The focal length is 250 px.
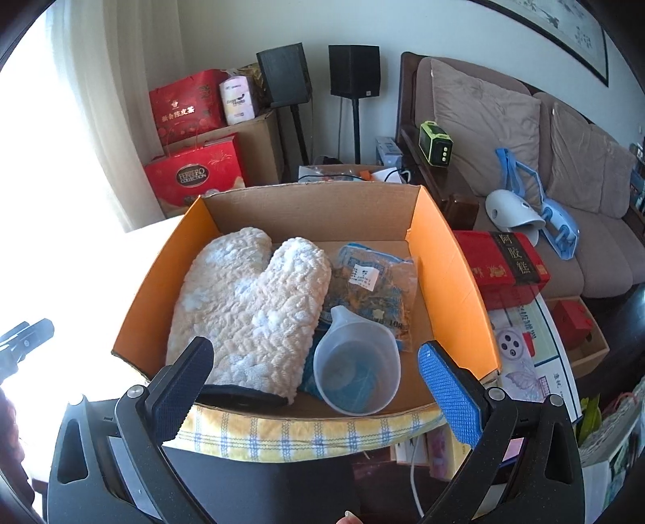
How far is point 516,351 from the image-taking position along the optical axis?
26.5 centimetres

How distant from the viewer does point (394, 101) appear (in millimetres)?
873

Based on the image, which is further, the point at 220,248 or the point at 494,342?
the point at 220,248

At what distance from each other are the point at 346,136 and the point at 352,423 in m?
1.078

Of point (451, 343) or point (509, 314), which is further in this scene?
point (509, 314)

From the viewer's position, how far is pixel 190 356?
0.282ft

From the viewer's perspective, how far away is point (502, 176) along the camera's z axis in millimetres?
671

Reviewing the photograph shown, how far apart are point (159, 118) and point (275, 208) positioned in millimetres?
644

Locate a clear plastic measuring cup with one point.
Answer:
(357, 363)

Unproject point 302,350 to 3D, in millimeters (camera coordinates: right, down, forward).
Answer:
(-11, 67, 192)

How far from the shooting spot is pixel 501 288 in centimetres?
29.2

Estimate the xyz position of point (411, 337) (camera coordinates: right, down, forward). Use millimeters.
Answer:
(98, 73, 238)

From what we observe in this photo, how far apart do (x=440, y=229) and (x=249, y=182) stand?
2.311 ft

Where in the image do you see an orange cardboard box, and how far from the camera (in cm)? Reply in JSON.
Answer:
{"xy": [456, 282], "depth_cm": 19.1}

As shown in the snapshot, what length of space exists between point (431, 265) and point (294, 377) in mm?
181

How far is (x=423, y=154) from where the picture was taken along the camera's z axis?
0.598 metres

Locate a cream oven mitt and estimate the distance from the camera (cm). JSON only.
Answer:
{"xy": [250, 306], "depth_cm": 21.7}

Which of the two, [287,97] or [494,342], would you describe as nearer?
[494,342]

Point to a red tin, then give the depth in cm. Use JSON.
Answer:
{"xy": [508, 266], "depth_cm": 30.1}

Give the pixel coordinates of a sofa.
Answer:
(524, 141)

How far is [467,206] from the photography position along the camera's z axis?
0.433m

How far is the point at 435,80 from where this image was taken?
0.632m
